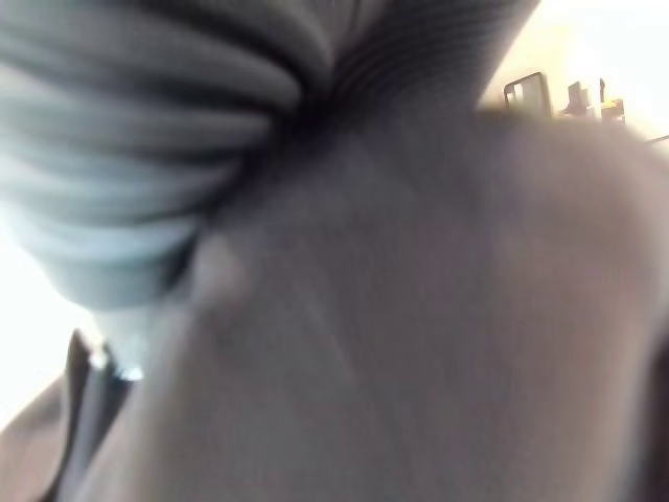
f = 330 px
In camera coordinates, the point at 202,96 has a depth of 0.08 m.
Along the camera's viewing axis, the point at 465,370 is 0.09 m out.
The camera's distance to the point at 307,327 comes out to 0.10 m.
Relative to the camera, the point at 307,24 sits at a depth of 0.09 m.
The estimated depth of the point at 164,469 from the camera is 0.09 m.
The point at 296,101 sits 0.10 m from the camera.
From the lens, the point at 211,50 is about 0.08 m away.
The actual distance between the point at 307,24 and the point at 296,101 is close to 0.02 m.
